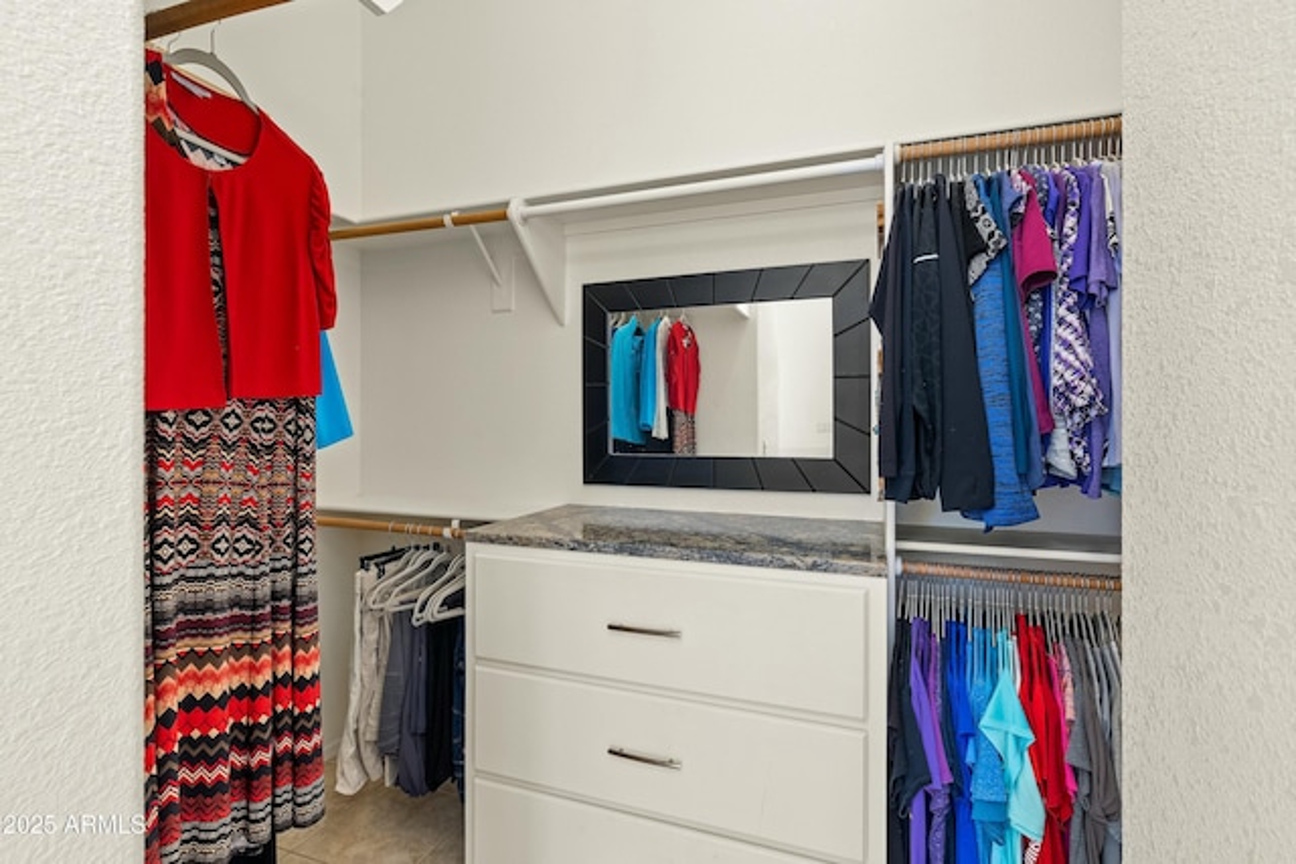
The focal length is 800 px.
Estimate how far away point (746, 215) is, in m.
2.039
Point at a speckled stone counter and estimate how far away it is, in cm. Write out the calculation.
Position in the image: (699, 537)
Edges: (472, 529), (881, 549)
Size in the image = √((881 − 472)² + (549 − 529)²) = 409 px
Real size ≈ 89.2 cm
Distance from the camera = focal length × real size / size in the image = 800 × 89.2 / 409 = 174.5 cm
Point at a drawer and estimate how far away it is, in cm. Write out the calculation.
Position in the image: (691, 620)
Edges: (472, 599), (885, 664)
Size in the image = √((885 − 472)² + (664 − 599)²) = 418 px
Real size ≈ 83.9 cm
Distance from the camera = focal length × real size / size in the image = 800 × 83.9 / 418 = 160.6 cm
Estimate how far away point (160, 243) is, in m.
1.143
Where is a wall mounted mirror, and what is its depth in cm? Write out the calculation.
Position in the image: (738, 383)
Edges: (586, 391), (867, 369)
Size in the image = √((867 − 586)² + (391 − 369)²) = 282 px
Real size ≈ 72.3 cm
Distance from the camera = focal length × real size / size in the image = 800 × 72.3 / 282 = 205.1 cm
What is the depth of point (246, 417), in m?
1.265
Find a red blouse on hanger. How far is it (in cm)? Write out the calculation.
Position in the image: (250, 251)
Edges: (217, 94), (241, 397)
Size in the image = √((241 − 217)² + (397 − 94)²) = 304 px
Real size ≈ 47.9 cm
Distance from the camera = focal length × real size / size in the image = 800 × 47.9 / 304 = 126.1 cm
